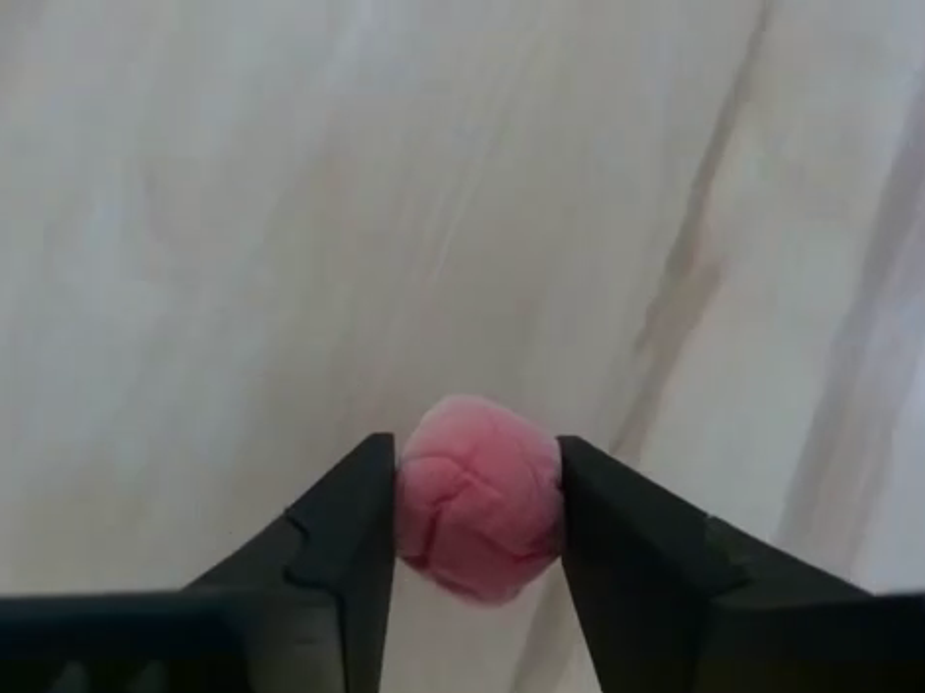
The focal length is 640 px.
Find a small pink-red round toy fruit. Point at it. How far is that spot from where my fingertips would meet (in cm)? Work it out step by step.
Where the fingertips would meet: at (484, 470), depth ≈ 11.0 cm
Small pink-red round toy fruit: at (478, 515), depth ≈ 9.3 cm
Ahead = object depth - fingertip depth = 9.3 - 11.0 = -1.7 cm
Right of the fingertips ≈ -0.2 cm
Down from the fingertips ≈ 0.4 cm
Total distance = √(ahead² + right² + down²) = √((-1.7)² + (-0.2)² + 0.4²) = 1.8 cm
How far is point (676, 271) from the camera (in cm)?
14.3
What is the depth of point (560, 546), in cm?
9.8
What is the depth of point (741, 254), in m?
0.146
